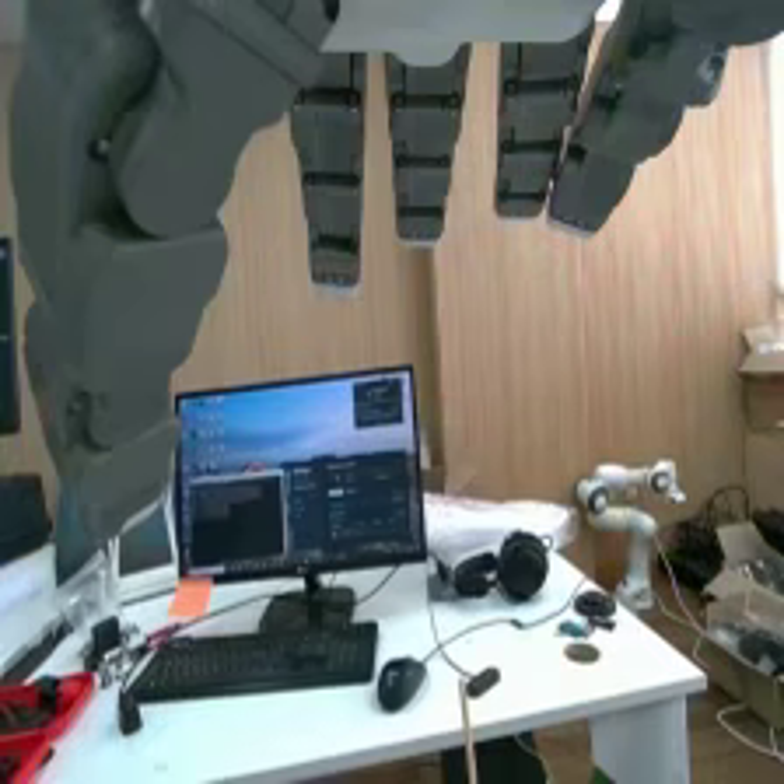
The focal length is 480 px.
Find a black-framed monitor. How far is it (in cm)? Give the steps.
Position in the image: (309, 477)
Edge pixels: (178, 503), (419, 488)
Size in the image = sqrt((419 - 178)^2 + (503 - 488)^2) = 241 px
Actual size ≈ 53.9 cm
Distance from the camera = focal length * actual size / size in the image = 480 * 53.9 / 241 = 107.4 cm
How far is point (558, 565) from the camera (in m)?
1.173
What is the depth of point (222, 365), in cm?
259.2
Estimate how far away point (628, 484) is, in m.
2.630
